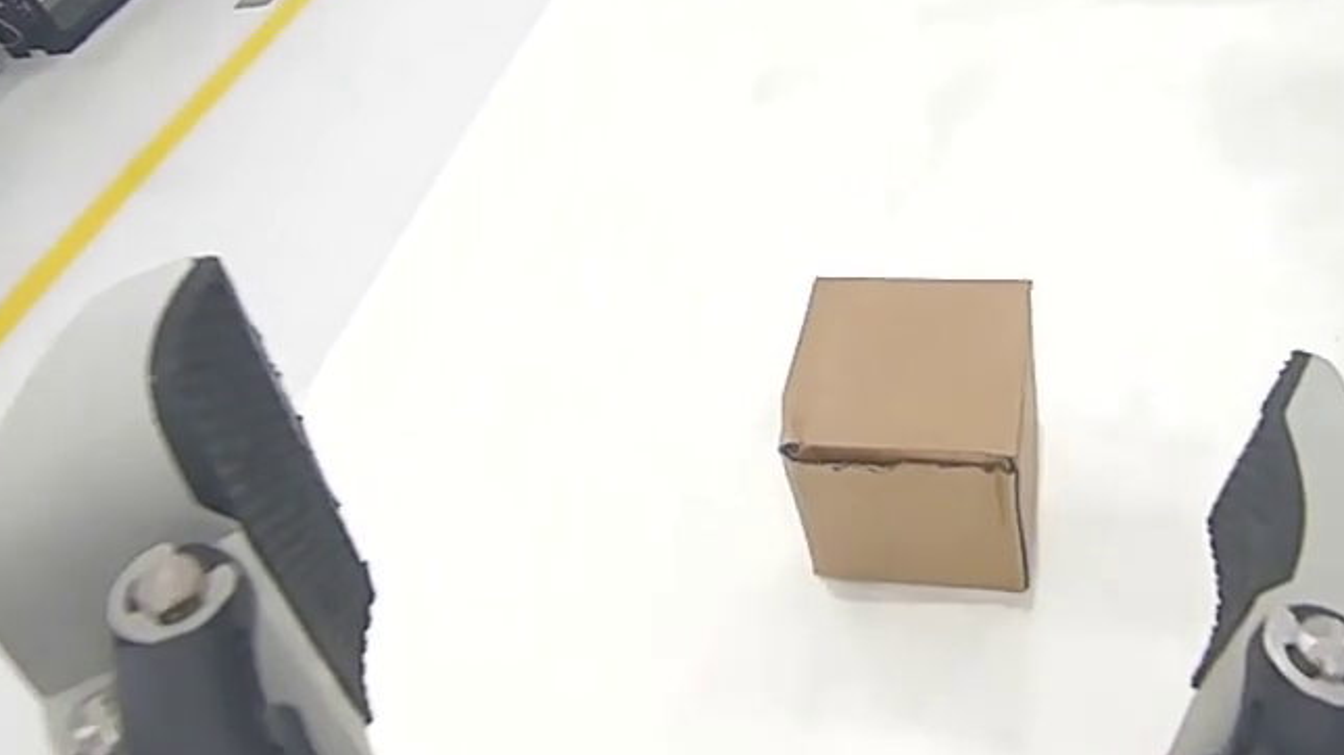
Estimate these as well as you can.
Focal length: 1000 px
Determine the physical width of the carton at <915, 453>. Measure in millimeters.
83
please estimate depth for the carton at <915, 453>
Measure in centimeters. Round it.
32
